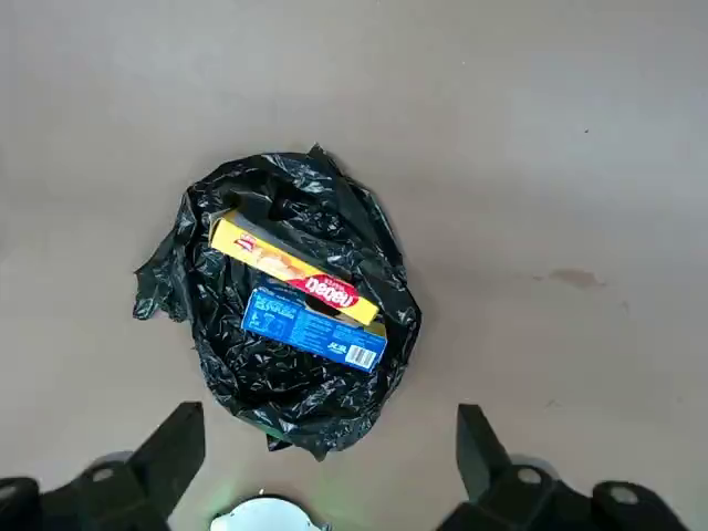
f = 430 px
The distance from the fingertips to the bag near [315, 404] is 0.435 meters.
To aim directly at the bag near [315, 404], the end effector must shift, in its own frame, down.
